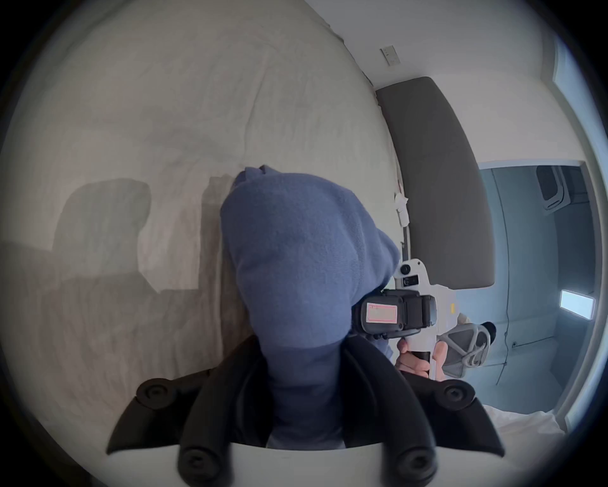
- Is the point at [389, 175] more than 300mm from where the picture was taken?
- Yes
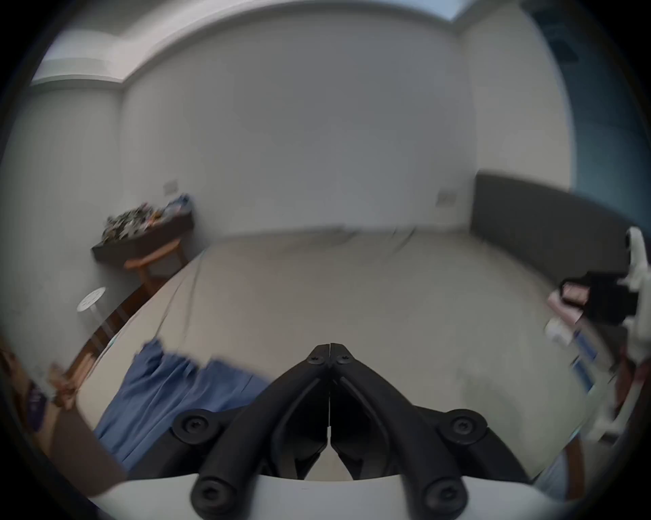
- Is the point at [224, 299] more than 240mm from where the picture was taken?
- Yes
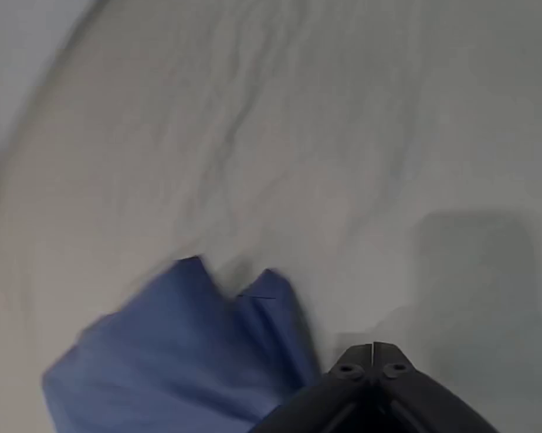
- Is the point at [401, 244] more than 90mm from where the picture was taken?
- Yes
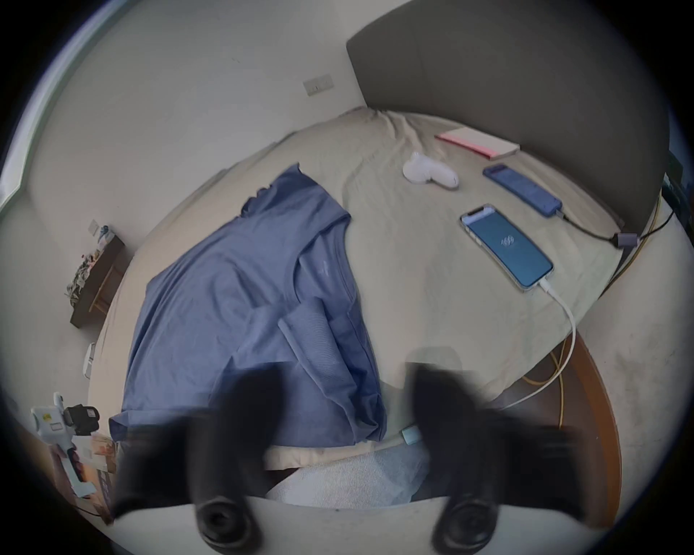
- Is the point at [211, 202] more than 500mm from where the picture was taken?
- Yes
